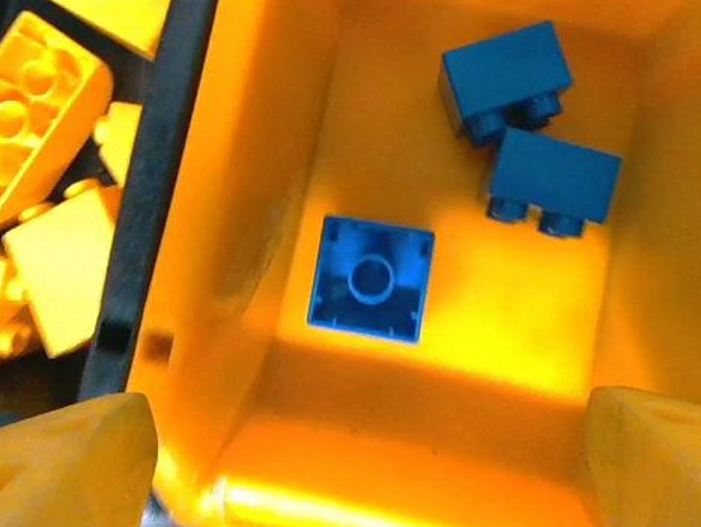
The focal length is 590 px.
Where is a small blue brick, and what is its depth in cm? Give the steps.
Position in the image: (567, 179)
Edge pixels: (493, 170), (609, 202)
Span in the image = √((609 - 493)² + (202 - 170)²) = 120 px
Physical span ≈ 3.1 cm
Depth = focal length · physical span / span in the image = 590 · 3.1 / 120 = 15.2 cm
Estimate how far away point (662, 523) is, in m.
0.072
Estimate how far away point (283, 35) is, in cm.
13.7
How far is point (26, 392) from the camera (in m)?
0.164
